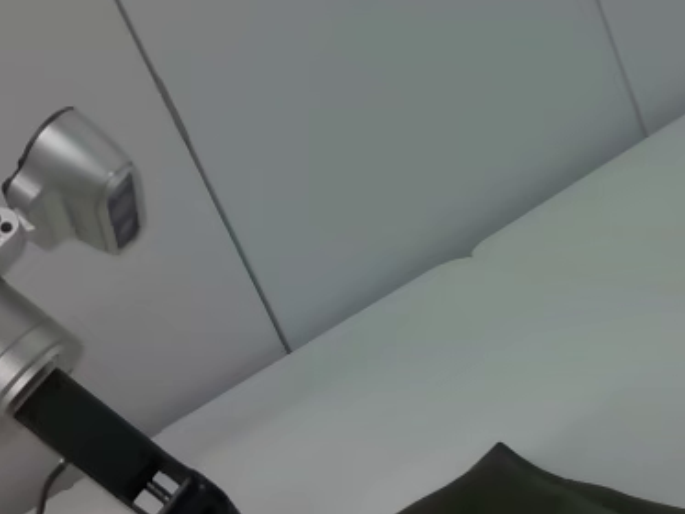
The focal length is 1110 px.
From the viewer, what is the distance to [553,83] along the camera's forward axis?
0.951 m

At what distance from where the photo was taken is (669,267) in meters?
0.695

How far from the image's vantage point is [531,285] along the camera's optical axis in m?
0.771

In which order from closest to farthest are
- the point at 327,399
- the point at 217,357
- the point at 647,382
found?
the point at 647,382, the point at 327,399, the point at 217,357

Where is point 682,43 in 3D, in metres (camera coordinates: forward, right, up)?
(0.999, 0.313, 0.197)

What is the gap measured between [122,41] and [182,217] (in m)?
0.135

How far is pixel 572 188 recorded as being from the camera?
93.6cm

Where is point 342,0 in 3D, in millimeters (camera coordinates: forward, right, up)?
(869, 0, 202)

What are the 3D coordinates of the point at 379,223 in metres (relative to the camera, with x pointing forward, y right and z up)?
(0.902, 0.030, 0.027)

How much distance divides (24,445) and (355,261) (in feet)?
0.906

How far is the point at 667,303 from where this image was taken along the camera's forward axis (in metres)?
0.648

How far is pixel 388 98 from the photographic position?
0.893m

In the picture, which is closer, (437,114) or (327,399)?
(327,399)

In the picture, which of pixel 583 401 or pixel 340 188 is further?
pixel 340 188

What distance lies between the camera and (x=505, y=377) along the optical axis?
656mm

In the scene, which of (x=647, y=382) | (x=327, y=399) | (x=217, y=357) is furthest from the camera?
(x=217, y=357)

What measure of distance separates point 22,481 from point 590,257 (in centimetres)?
43.0

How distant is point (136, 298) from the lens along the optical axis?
83.7cm

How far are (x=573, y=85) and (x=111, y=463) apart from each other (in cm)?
62.4

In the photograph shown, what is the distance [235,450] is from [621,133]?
467mm

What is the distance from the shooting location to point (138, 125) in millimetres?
822

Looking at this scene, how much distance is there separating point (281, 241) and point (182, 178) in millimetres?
91

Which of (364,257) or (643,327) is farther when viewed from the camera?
(364,257)
